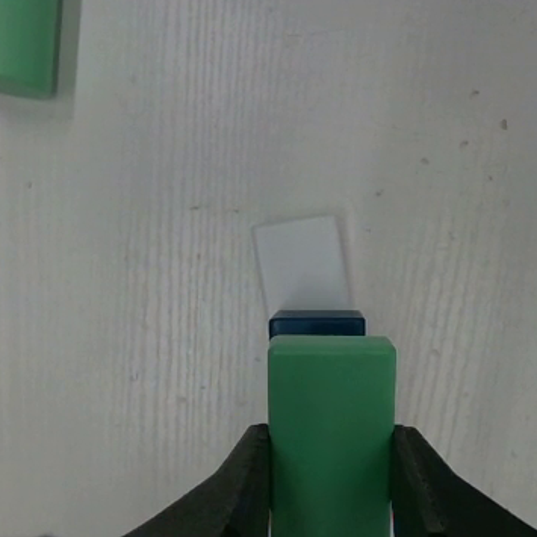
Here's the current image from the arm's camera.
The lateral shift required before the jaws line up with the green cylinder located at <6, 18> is 103 millimetres to the left.
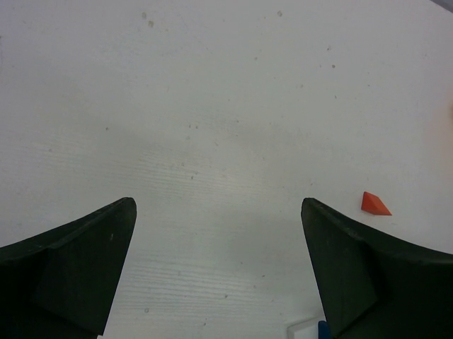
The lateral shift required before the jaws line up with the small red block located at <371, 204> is 211 millimetres to the right.
